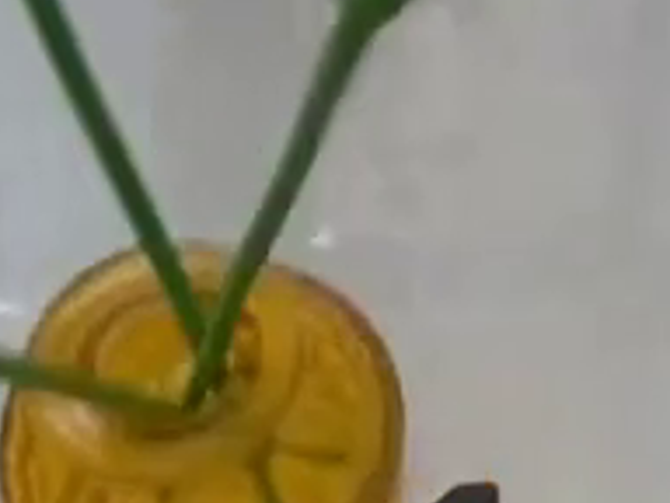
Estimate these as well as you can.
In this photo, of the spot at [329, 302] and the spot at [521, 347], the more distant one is the spot at [521, 347].
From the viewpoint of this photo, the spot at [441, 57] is 0.371 meters away.
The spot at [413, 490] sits 0.288 meters from the camera.
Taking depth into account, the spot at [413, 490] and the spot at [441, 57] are 0.149 meters apart.
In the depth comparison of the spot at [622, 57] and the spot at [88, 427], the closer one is the spot at [88, 427].
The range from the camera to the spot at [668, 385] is 0.297 meters.
